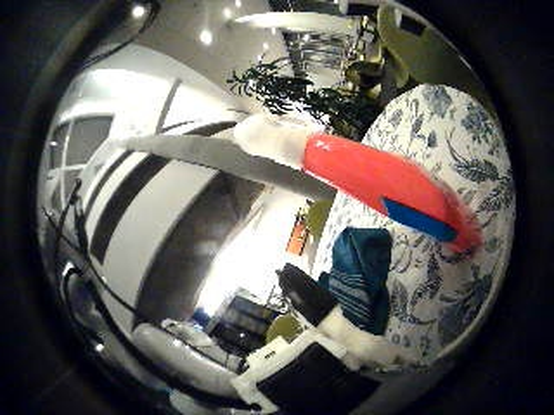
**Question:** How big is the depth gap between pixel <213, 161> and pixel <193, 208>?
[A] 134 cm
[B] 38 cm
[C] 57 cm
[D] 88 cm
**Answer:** [B]

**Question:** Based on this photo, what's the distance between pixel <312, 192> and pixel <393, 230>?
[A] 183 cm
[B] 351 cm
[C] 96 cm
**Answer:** [A]

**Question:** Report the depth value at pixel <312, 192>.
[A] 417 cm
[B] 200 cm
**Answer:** [B]

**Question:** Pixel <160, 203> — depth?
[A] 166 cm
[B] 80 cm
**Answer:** [A]

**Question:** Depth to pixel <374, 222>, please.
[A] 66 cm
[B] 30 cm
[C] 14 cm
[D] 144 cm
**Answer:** [B]

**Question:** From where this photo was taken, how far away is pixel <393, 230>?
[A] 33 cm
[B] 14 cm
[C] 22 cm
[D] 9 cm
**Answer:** [C]

